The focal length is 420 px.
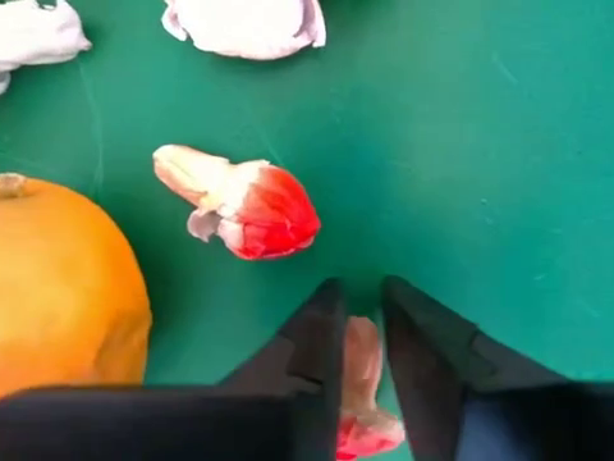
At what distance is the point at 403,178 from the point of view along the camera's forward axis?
0.10m

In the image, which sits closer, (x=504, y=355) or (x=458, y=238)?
(x=504, y=355)

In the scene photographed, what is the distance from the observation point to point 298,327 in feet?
0.25

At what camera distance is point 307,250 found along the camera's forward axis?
0.11 m

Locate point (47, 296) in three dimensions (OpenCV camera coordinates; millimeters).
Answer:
(-45, 12, 73)

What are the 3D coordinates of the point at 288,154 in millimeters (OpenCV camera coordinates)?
(-5, -19, 105)

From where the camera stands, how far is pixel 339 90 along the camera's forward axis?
0.10 m

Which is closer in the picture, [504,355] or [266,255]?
[504,355]

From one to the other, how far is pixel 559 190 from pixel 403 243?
0.135 ft

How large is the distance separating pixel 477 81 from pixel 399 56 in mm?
20

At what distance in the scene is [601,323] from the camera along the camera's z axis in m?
0.11

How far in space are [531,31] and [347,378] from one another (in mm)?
96

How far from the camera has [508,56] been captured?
3.92 inches

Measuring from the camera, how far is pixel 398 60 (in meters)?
0.10

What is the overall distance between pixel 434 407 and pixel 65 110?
10.9cm

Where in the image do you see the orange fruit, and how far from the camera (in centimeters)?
[10,307], 6.9 centimeters

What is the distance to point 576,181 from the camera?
10.2 centimetres
